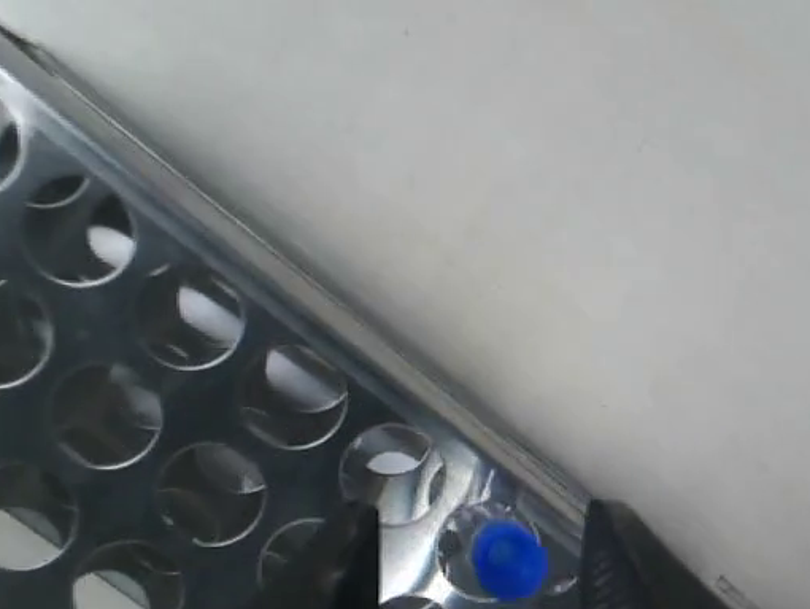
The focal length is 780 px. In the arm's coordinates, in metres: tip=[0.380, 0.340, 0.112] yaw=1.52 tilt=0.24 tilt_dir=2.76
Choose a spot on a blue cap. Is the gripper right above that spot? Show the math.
Blue cap: pixel (507, 555)
Where the gripper would land: (477, 524)
Gap right in the picture ≈ 0.005 m
Gap up in the picture ≈ -0.005 m
Picture right, in the arm's axes = (cos(yaw), sin(yaw)) = (cos(1.52), sin(1.52)) = (0.051, 0.999)
Picture up, in the arm's axes = (-sin(yaw), cos(yaw)) = (-0.999, 0.051)
Move = gap right × picture right + gap up × picture up = 0.005 × (0.051, 0.999) + (-0.005) × (-0.999, 0.051) = (0.005, 0.005) m
Target = tip + move = (0.380, 0.340) + (0.005, 0.005) = (0.385, 0.345) m
Length of the move = √(0.005² + 0.005²) = 0.007 m
Lined up (within 0.02 m)? 0.007 < 0.02, so yes
